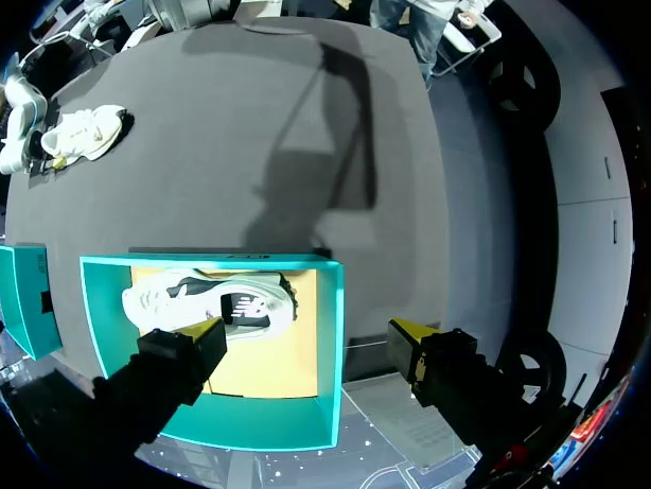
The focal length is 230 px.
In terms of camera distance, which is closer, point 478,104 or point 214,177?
point 214,177

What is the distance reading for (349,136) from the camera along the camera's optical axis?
0.386 meters

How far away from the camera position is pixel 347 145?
0.386m

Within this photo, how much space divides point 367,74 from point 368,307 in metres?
0.495

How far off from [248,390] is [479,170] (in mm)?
1911

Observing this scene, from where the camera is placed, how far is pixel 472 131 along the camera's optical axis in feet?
4.518

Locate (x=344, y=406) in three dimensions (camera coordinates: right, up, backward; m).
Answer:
(0.043, -0.344, -0.385)

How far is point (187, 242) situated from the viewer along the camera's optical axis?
0.333 metres

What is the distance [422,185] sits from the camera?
418 mm

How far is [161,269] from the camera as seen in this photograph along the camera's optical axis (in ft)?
1.029

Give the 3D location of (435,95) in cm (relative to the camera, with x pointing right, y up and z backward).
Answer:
(87.0, 114.6, -131.2)

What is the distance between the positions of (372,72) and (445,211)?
356 mm

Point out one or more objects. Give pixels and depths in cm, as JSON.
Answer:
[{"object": "white shoe", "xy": [212, 306], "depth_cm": 24.6}]

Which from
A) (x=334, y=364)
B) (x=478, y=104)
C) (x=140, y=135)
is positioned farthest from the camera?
(x=478, y=104)

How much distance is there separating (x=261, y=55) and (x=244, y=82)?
0.090 meters

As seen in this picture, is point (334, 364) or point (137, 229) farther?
point (137, 229)

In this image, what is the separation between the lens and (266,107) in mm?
355

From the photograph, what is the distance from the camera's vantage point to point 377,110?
0.398m
